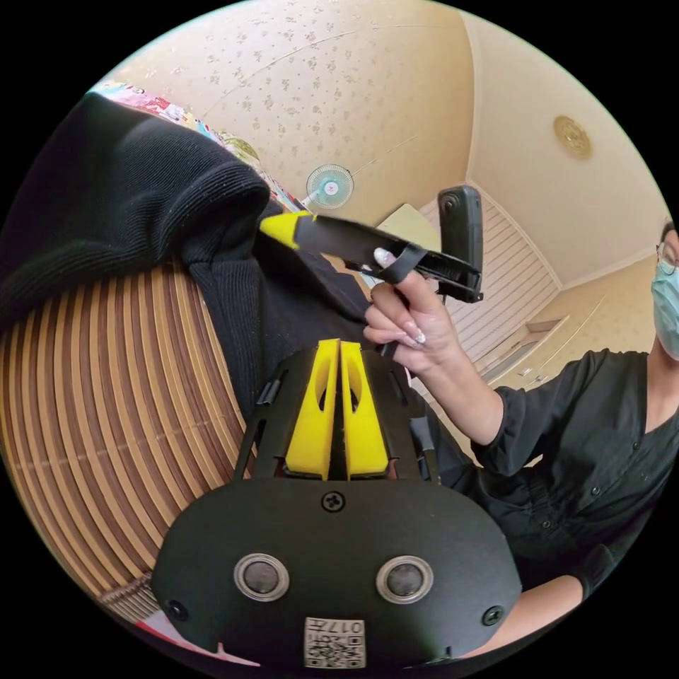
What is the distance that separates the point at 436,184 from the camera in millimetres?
2699

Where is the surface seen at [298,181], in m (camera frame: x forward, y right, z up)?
(1.699, -0.486, 1.797)

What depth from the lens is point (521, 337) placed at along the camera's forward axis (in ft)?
8.930

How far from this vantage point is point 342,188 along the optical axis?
5.341 ft

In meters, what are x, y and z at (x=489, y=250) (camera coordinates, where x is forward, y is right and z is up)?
(2.818, 2.664, 1.752)

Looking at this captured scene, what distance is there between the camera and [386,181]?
7.416 ft

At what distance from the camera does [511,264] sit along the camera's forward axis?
2.708 metres

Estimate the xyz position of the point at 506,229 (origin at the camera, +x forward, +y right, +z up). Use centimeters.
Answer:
(264.4, 313.8, 224.7)

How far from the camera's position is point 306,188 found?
1.597 metres

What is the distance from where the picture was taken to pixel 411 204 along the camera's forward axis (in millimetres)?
2963

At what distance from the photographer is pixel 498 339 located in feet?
9.513

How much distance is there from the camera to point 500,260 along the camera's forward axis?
277.0 cm

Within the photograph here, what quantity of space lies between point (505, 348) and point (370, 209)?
3.260 metres
